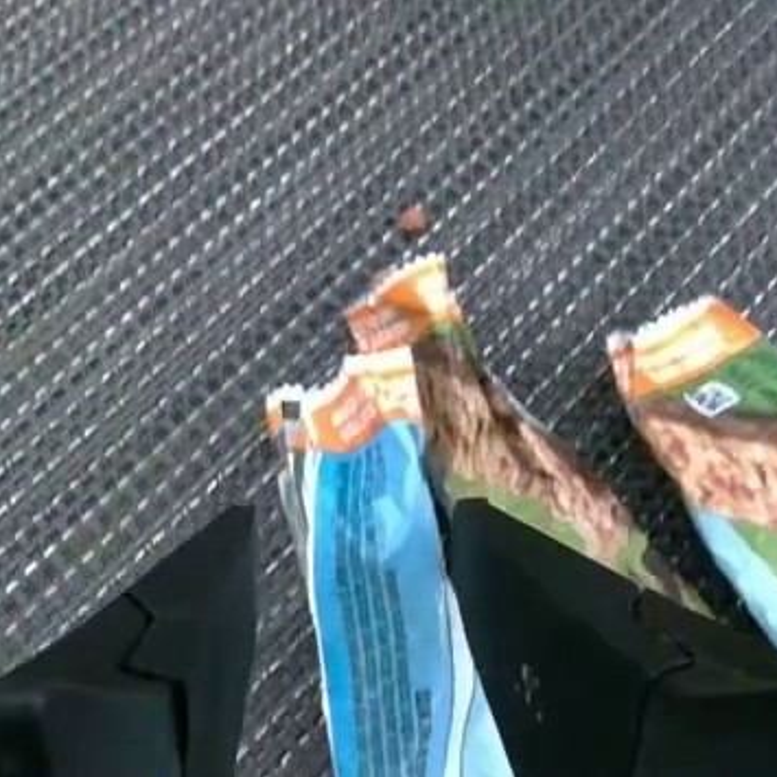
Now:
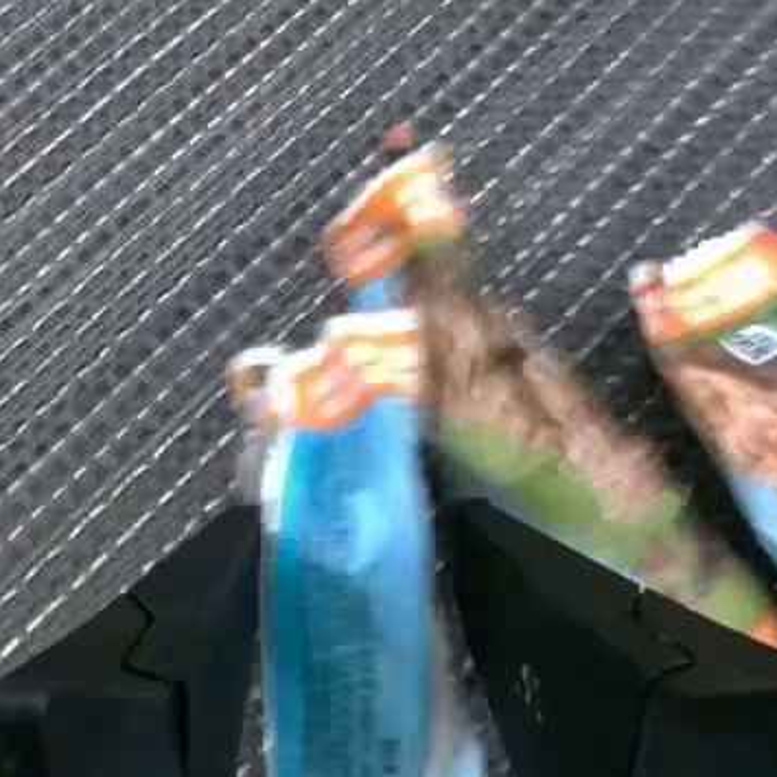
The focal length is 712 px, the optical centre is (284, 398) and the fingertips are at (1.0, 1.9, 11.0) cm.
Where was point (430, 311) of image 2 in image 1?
[445, 380]
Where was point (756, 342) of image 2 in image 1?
[711, 397]
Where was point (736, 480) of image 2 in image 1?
[695, 512]
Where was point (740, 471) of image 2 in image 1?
[699, 505]
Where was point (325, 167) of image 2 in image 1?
[349, 243]
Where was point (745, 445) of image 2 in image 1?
[702, 483]
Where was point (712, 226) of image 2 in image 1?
[677, 296]
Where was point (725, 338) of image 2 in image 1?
[687, 393]
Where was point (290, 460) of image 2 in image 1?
[318, 477]
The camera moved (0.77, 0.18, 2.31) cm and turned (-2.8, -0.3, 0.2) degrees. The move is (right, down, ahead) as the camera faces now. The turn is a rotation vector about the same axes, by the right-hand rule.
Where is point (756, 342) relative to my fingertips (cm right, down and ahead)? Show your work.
Same point in image 1: (711, 397)
Lens distortion: small
Corrected for the turn = (711, 397) rotated by (2.8, 0.3, -0.2) degrees = (717, 361)
Disparity in x = 717 − 756 = -39 px
Pixels from centre = 717 − 284 = 433 px
Depth = (focal length × move right − pixels from centre × move ahead) ÷ disparity = (712 × 0.77 − 433 × 2.31) ÷ (-39) = (548.24 − 1000.23) ÷ (-39) = -451.99 ÷ (-39) = 11.6 cm
Right of the camera = (x − centre x) × depth ÷ focal length = (756 − 284) × 11.6 ÷ 712 = 7.7 cm
Down from the camera = (y − centre y) × depth ÷ focal length = (342 − 398) × 11.6 ÷ 712 = -0.9 cm
From the fingertips = (right, down, depth) − fingertips = (7.7, -0.9, 11.6) − (1.0, 1.9, 11.0) = (6.7, -2.8, 0.6) cm
Would the fingertips close on that exact spot? no
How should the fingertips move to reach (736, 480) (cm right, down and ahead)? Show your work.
Same point in image 1: (695, 512)
Lens distortion: small
Corrected for the turn = (695, 512) rotated by (2.8, 0.3, -0.2) degrees = (698, 475)
Disparity in x = 698 − 736 = -38 px
Pixels from centre = 698 − 284 = 414 px
Depth = (focal length × move right − pixels from centre × move ahead) ÷ disparity = (712 × 0.77 − 414 × 2.31) ÷ (-38) = (548.24 − 956.34) ÷ (-38) = -408.1 ÷ (-38) = 10.7 cm
Right of the camera = (x − centre x) × depth ÷ focal length = (736 − 284) × 10.7 ÷ 712 = 6.8 cm
Down from the camera = (y − centre y) × depth ÷ focal length = (480 − 398) × 10.7 ÷ 712 = 1.2 cm
From the fingertips = (right, down, depth) − fingertips = (6.8, 1.2, 10.7) − (1.0, 1.9, 11.0) = (5.8, -0.7, -0.3) cm
Would the fingertips close on that exact spot? no
